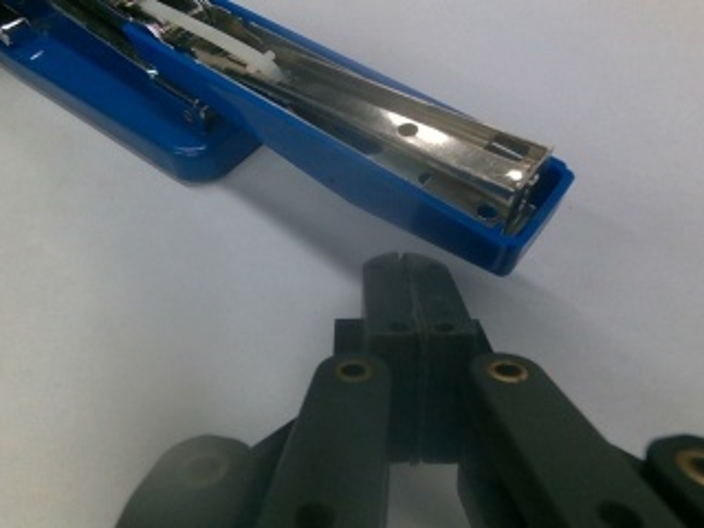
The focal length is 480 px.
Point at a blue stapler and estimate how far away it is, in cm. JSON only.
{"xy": [205, 84], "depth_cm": 11.6}
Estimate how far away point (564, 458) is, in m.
0.051
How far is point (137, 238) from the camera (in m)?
0.127
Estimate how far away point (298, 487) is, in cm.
4.8
